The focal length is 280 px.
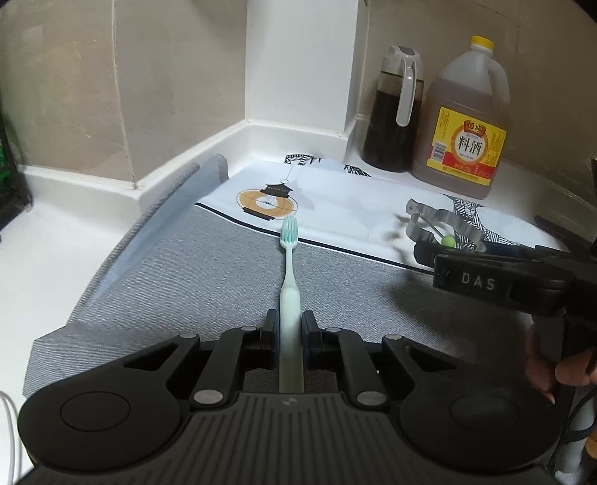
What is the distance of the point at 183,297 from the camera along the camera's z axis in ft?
0.604

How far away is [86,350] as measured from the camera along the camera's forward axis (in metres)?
0.125

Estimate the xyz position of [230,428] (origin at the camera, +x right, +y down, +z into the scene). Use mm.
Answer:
(-13, 37, 49)

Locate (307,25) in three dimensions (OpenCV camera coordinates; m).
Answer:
(0.019, -0.283, 0.267)

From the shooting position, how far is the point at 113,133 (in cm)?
18.8

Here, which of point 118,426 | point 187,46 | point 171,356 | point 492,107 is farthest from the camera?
point 492,107

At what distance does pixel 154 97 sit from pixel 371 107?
369 millimetres

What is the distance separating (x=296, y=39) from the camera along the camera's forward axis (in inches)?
11.14

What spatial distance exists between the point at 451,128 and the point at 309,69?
0.211m

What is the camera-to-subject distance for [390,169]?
40.5cm

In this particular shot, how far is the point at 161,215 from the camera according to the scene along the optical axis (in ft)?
0.753

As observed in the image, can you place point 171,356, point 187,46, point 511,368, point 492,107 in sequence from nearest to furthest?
point 171,356, point 511,368, point 187,46, point 492,107

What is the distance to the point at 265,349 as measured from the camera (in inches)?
3.87

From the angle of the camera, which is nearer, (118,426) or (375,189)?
(118,426)

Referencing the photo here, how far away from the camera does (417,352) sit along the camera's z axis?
0.269ft

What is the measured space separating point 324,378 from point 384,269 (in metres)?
0.118

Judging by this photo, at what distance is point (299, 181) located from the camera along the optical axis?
0.337 meters

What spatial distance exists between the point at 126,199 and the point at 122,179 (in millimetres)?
22

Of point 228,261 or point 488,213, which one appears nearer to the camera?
point 228,261

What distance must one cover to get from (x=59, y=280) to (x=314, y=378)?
245 millimetres

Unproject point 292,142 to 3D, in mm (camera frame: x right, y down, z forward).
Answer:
(1, -151, 373)

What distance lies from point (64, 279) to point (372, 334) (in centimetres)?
27.4

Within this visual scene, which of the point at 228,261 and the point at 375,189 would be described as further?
the point at 375,189
